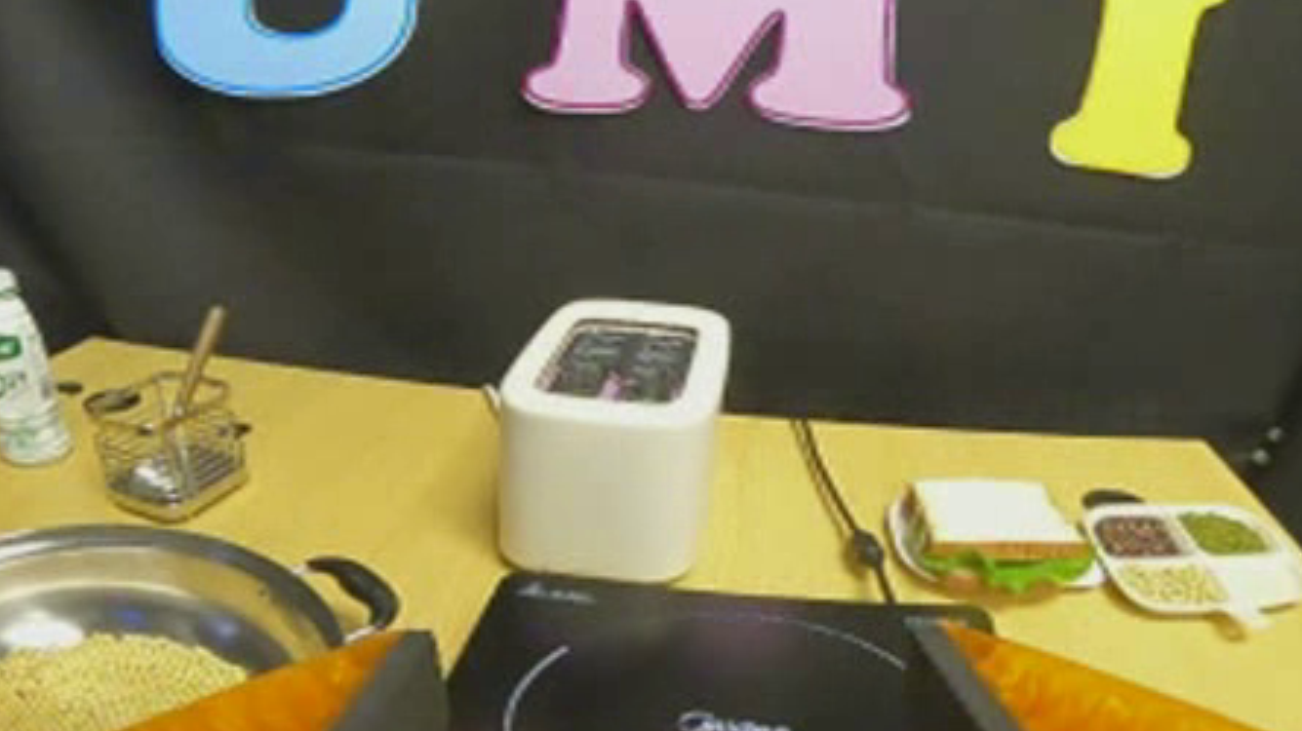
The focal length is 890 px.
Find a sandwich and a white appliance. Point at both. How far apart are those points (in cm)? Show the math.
Sandwich: pixel (984, 539), depth ≈ 49.6 cm
White appliance: pixel (610, 393), depth ≈ 49.3 cm
Offset in the image plane ≈ 24.4 cm
Depth offset = 49.6 - 49.3 = 0.3 cm
Distance = sqrt(offset in the image plane^2 + depth offset^2) = sqrt(24.4^2 + 0.3^2) = 24.4 cm
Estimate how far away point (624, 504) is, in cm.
48.2
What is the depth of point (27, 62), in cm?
75.3
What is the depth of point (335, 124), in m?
0.80
